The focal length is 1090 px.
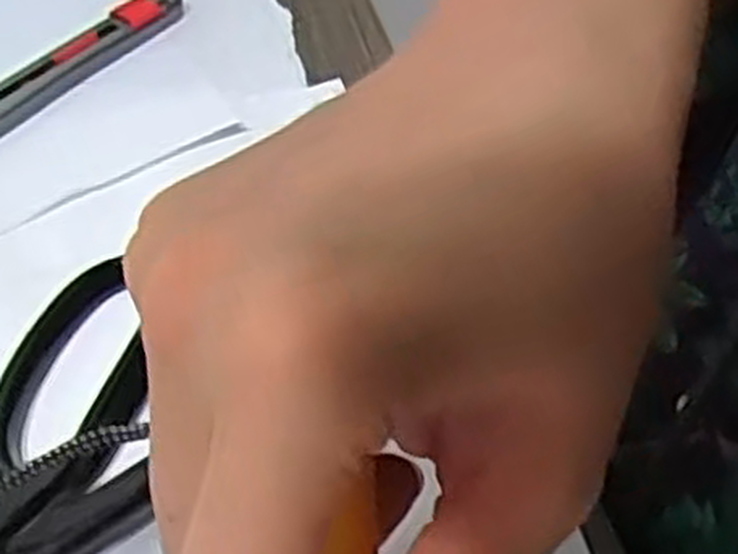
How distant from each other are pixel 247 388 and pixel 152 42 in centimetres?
31.1

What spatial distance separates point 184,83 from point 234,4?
6.3 cm

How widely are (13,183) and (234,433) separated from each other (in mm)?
243

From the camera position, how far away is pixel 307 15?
1.477 feet

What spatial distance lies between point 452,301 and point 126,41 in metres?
0.306

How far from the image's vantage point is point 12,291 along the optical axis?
0.331 m

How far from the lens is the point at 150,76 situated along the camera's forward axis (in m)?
0.414

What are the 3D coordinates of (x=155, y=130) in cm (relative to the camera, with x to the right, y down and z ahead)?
(-7.6, -5.2, 38.7)

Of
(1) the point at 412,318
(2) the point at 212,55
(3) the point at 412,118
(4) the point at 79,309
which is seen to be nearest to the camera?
(1) the point at 412,318

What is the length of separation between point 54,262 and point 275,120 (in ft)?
0.350

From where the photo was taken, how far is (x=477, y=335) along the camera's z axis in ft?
0.505

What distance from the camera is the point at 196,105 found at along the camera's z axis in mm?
402

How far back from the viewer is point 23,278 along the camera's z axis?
334mm

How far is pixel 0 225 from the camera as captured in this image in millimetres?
348

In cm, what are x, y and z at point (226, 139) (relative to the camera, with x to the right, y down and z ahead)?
(-5.0, -4.9, 38.8)

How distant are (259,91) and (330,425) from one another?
285 millimetres

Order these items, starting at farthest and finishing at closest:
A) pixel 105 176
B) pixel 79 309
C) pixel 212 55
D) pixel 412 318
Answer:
1. pixel 212 55
2. pixel 105 176
3. pixel 79 309
4. pixel 412 318

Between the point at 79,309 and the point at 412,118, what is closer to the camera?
the point at 412,118

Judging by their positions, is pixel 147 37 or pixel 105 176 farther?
pixel 147 37

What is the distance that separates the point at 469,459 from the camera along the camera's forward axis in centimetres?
17.4

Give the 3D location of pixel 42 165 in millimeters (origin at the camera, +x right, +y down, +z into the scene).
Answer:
(-111, -38, 367)

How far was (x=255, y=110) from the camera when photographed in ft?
1.323

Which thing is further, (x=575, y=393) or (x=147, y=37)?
(x=147, y=37)
